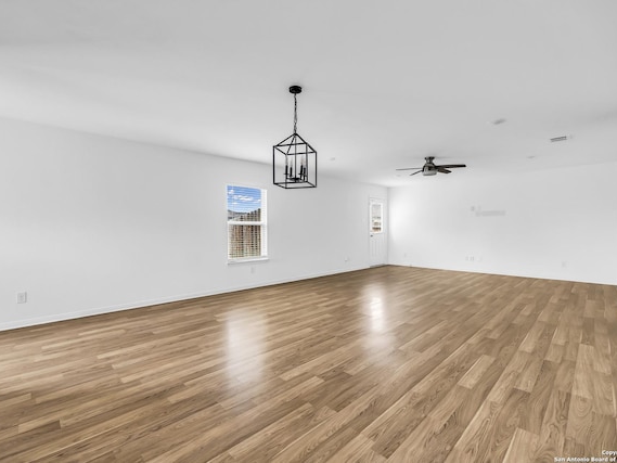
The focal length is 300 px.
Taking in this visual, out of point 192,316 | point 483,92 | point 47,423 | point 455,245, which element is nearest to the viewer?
point 47,423

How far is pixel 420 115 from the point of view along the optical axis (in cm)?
351

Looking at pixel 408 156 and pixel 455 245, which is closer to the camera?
pixel 408 156

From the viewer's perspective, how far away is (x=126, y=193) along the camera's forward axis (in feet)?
14.2

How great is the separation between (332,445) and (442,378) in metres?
1.17

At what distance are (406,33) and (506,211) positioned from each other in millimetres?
6826

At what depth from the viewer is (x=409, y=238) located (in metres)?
9.18

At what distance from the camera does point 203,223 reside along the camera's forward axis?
5.16 metres

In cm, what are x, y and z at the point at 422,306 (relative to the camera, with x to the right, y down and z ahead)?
(168, 111, 451)

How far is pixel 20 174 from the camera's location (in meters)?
3.54

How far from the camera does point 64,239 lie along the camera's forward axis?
3841mm

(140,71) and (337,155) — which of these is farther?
(337,155)

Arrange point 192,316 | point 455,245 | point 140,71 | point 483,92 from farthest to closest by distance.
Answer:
point 455,245, point 192,316, point 483,92, point 140,71

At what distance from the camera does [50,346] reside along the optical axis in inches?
118

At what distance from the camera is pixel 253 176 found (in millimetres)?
5851

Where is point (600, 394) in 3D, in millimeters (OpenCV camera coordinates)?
(2046, 1143, 2170)

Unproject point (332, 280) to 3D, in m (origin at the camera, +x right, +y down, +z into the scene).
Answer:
(0.53, 1.11, 6.82)

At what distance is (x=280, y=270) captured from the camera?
21.0 feet

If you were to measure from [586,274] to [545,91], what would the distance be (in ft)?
17.8

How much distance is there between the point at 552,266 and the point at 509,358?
17.8ft

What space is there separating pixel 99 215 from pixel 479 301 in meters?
5.79

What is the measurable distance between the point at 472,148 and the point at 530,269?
3.93 metres

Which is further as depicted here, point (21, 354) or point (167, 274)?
point (167, 274)
